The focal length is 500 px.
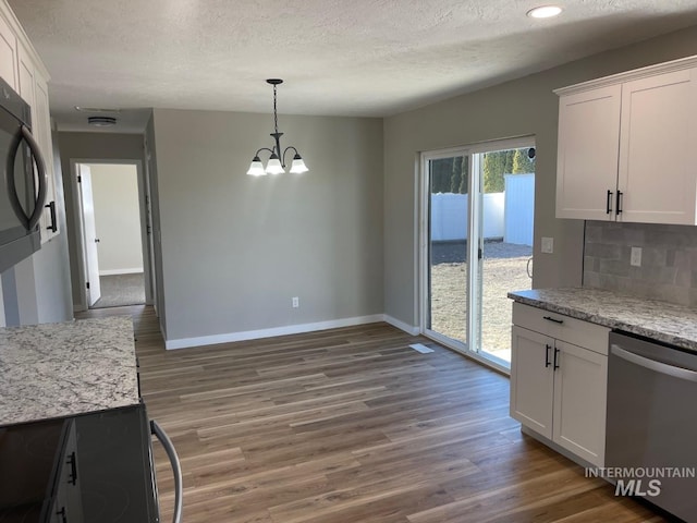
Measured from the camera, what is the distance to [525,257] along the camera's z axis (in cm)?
410

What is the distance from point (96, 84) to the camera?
3.85m

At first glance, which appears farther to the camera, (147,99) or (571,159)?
(147,99)

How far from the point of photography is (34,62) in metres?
2.36

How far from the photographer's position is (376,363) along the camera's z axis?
4.71 meters

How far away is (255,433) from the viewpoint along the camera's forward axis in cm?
338

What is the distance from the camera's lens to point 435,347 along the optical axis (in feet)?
17.0

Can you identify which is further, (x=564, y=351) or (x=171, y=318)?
(x=171, y=318)

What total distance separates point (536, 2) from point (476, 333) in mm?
3107

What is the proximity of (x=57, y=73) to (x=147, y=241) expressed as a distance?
3817mm

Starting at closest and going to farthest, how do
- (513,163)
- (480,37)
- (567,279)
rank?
(480,37)
(567,279)
(513,163)

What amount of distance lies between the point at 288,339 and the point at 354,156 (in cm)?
224

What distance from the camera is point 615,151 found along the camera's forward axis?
2795 mm

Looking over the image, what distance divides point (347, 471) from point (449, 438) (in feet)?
2.46

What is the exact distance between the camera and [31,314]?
374 cm

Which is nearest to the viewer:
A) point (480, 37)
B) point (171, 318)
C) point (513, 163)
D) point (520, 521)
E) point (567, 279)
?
point (520, 521)

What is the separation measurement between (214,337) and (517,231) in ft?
10.8

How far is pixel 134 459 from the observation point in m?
1.10

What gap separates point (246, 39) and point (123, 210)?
335 inches

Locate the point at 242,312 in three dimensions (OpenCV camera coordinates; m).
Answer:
(-1.17, 0.56, 5.54)

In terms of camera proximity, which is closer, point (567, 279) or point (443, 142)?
point (567, 279)

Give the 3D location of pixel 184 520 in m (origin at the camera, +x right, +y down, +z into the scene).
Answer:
(-0.80, 1.26, 2.44)

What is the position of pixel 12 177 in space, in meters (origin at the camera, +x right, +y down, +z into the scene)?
(-0.89, -0.22, 1.34)
